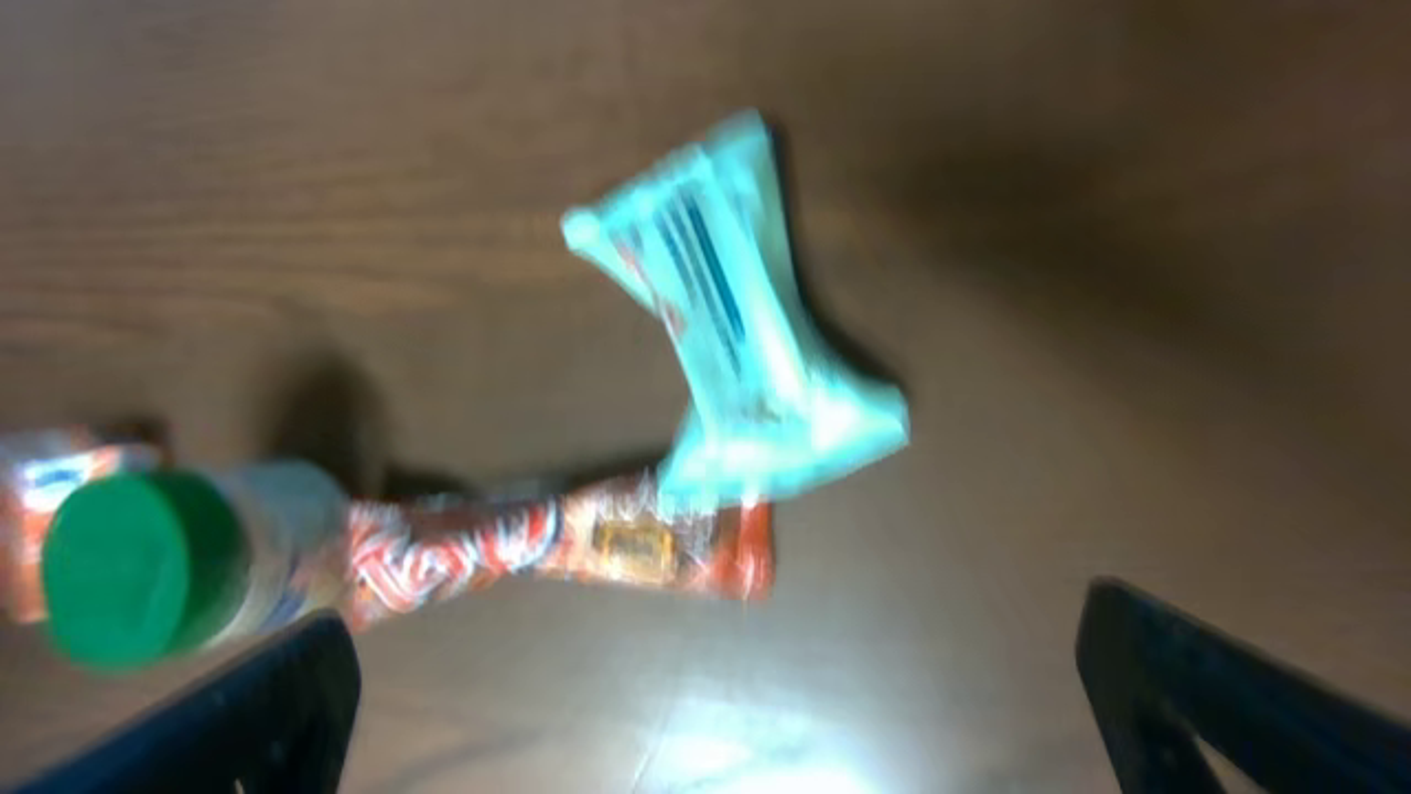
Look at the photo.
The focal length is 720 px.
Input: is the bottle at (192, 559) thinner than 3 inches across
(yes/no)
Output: Yes.
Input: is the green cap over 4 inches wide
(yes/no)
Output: No.
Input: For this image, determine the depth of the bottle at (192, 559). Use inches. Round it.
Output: It's 9 inches away.
